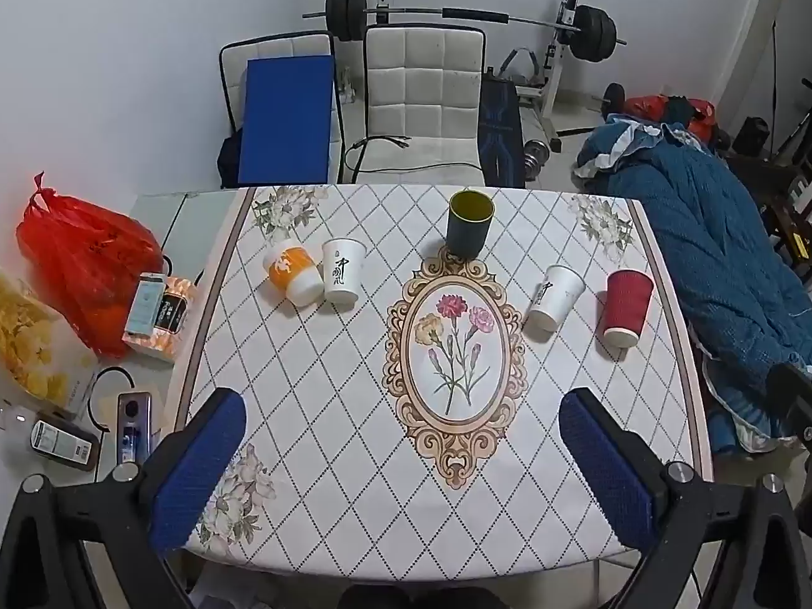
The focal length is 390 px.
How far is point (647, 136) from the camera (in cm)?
141.3
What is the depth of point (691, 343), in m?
1.152
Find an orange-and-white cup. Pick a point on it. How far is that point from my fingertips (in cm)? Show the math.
Where the fingertips would meet: pixel (399, 376), depth: about 13.1 cm
Orange-and-white cup: pixel (288, 263), depth: about 55.8 cm
Ahead = object depth - fingertip depth = 55.8 - 13.1 = 42.7 cm
Right of the fingertips: about -16.7 cm
Down from the fingertips: about -5.4 cm
Distance = sqrt(ahead^2 + right^2 + down^2) = sqrt(42.7^2 + (-16.7)^2 + (-5.4)^2) = 46.2 cm
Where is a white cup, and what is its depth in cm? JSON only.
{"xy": [562, 286], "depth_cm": 54.4}
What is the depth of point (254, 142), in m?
1.093
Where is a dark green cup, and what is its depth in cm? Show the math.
Position in the image: (472, 210)
Edges: (457, 256), (476, 190)
Apparent size = sqrt((476 - 457)^2 + (256 - 190)^2) = 69 px
Real size: about 11.3 cm
Distance from the camera = focal length * real size / apparent size = 390 * 11.3 / 69 = 63.9 cm
